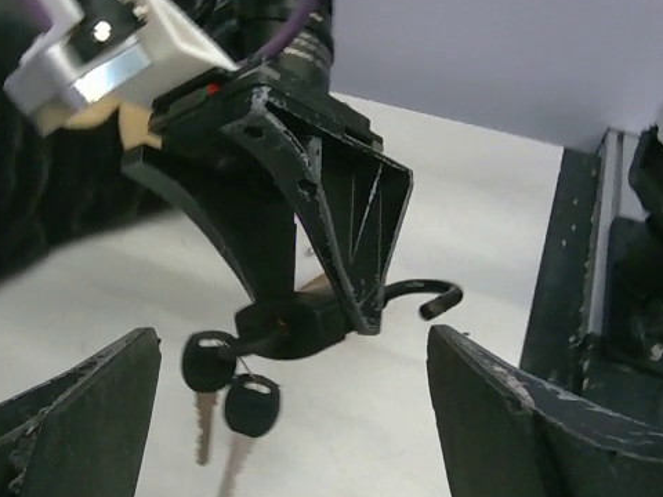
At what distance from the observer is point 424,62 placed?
0.76 m

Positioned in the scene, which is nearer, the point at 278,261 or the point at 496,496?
the point at 496,496

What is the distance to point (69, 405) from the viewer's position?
0.289ft

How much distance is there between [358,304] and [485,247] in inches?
12.13

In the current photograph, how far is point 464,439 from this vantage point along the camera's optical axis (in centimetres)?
11.5

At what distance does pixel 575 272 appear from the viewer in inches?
20.53

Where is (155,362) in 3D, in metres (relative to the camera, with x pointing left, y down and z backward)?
(0.048, 0.031, -0.142)

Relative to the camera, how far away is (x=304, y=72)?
0.24 meters

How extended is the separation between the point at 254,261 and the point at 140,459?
0.511ft

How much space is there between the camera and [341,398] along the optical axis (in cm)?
38.1

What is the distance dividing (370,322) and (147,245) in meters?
0.31

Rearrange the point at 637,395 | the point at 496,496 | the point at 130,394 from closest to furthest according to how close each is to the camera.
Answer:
1. the point at 496,496
2. the point at 130,394
3. the point at 637,395

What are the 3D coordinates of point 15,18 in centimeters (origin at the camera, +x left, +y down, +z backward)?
(24.1, -17.6, -40.0)

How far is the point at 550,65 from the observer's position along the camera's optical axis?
0.70m

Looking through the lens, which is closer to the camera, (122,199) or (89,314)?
(89,314)

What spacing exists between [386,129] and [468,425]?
605 millimetres

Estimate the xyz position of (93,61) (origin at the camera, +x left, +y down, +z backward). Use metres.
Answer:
(0.080, -0.063, -0.177)

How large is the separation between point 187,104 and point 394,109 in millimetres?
539

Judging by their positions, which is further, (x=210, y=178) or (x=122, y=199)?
(x=122, y=199)

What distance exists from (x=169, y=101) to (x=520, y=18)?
1.939 ft

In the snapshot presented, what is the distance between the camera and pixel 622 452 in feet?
0.21

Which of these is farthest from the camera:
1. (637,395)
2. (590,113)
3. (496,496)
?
(590,113)

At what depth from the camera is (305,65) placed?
0.25m
